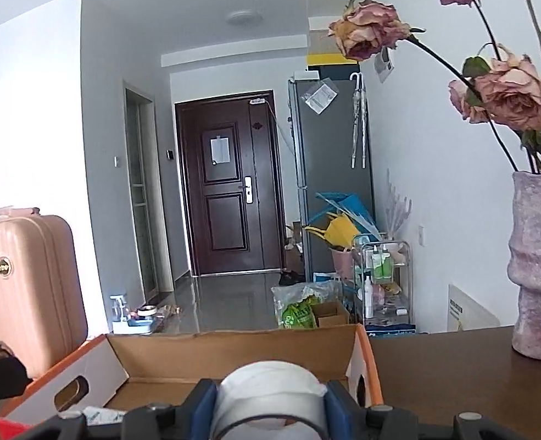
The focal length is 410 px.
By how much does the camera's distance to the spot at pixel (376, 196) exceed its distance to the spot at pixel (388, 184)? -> Roughly 0.42 meters.
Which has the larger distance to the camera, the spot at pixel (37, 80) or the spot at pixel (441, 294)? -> The spot at pixel (37, 80).
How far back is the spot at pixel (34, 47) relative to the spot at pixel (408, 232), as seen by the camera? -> Roughly 0.55 meters.
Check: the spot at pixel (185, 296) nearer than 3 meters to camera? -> No.
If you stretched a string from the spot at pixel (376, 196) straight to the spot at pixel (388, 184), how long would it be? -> Roughly 0.43 meters.
